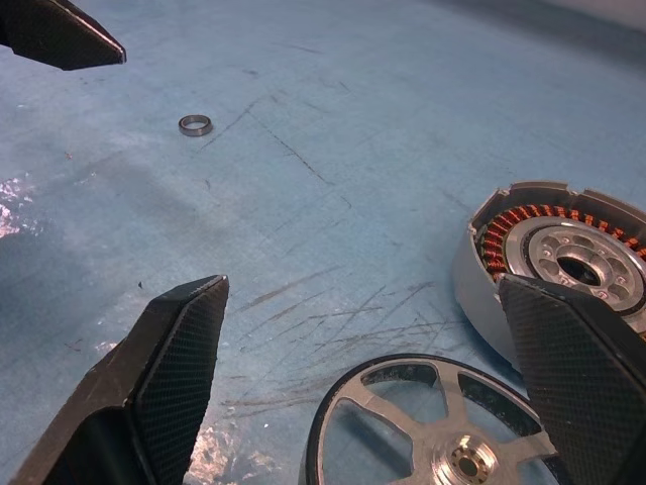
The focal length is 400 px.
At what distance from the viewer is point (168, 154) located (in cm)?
23.7

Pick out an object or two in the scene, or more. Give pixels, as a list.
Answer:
- small metal ring (195, 124)

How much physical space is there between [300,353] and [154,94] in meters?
0.229

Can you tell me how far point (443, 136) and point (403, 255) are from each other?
0.116 metres

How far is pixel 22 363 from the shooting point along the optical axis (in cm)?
14.7

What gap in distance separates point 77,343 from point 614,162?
0.322 metres

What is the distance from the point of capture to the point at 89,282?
0.172m

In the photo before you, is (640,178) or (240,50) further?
(240,50)

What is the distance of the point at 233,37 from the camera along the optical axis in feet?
1.195

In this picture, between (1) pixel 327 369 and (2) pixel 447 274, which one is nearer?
(1) pixel 327 369

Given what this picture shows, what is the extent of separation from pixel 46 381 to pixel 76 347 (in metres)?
0.015

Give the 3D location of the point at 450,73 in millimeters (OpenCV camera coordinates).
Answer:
(114, -145, 339)

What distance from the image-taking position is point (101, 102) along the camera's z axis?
27.6 cm

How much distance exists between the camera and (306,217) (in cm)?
20.4

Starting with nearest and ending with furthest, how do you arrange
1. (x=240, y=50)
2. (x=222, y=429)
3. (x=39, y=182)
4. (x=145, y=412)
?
(x=145, y=412) < (x=222, y=429) < (x=39, y=182) < (x=240, y=50)

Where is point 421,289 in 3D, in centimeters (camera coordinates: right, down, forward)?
(4.6, 2.1, 17.8)

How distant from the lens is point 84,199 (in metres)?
0.205

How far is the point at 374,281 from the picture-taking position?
0.590 ft
